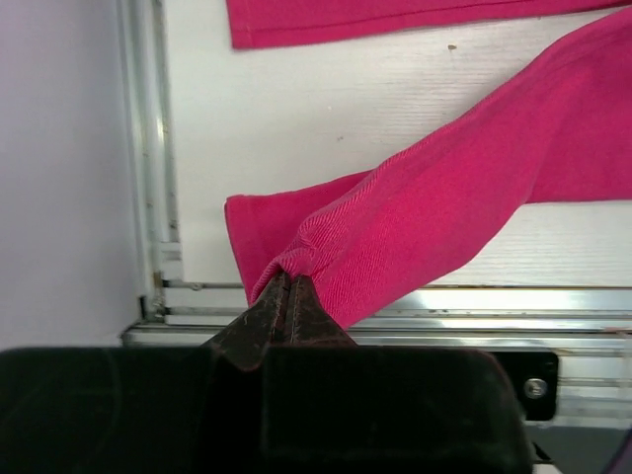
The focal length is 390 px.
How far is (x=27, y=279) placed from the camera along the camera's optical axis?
27.6 centimetres

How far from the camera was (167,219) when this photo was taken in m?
0.377

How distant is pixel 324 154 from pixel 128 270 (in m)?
0.237

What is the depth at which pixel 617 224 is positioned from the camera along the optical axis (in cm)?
33.5

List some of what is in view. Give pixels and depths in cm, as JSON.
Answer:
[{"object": "metal rail", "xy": [444, 300], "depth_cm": 36.0}]

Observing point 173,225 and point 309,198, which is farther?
point 173,225

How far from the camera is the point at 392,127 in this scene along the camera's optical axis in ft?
1.108

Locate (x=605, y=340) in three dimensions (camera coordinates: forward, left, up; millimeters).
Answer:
(352, -273, -91)

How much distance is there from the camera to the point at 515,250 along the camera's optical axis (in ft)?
1.137

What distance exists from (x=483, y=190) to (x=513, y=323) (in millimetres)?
154

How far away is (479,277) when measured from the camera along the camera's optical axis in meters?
0.353

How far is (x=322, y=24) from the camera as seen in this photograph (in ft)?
1.067

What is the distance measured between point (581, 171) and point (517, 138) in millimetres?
79

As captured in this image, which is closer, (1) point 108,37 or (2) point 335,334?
(2) point 335,334

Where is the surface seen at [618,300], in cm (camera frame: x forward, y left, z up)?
(34.6, -28.0, -5.4)

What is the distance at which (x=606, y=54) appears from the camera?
28.5 centimetres

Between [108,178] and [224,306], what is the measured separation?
0.548 ft
